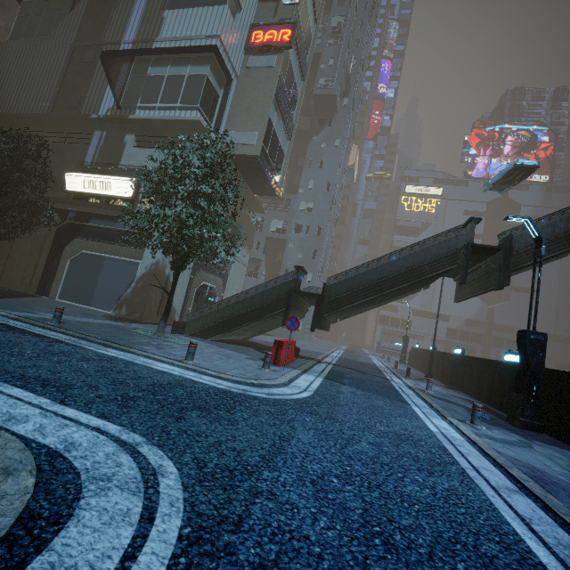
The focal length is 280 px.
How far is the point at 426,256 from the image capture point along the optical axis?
12.1m

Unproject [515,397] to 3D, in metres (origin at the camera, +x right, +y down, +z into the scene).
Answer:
(7.39, 3.62, 9.15)

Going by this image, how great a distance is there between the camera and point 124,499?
89.3 inches

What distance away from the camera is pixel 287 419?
4.96m

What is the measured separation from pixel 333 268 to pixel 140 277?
49.6 m

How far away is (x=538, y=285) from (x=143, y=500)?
1185 cm

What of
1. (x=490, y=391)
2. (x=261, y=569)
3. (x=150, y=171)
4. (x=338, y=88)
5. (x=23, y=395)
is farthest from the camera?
(x=338, y=88)

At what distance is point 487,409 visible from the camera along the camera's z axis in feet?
37.0

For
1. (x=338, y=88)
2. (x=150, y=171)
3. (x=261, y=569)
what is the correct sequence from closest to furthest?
(x=261, y=569) < (x=150, y=171) < (x=338, y=88)

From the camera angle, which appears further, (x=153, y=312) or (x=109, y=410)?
(x=153, y=312)

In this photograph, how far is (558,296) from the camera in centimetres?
6562

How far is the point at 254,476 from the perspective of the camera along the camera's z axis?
2980 mm

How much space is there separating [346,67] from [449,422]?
45258 millimetres

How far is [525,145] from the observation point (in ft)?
240

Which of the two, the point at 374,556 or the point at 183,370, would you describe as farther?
the point at 183,370

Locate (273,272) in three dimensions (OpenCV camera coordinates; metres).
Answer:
(-1.59, -1.71, 40.59)

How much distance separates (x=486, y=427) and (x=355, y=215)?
226ft

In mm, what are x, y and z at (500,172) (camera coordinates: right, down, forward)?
(16556, -8672, 21938)

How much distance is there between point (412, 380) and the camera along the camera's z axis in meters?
15.9

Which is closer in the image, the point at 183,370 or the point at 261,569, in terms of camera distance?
the point at 261,569

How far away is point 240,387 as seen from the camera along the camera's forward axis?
6410 millimetres

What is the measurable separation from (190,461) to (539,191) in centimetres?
9628

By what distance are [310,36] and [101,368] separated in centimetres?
3240
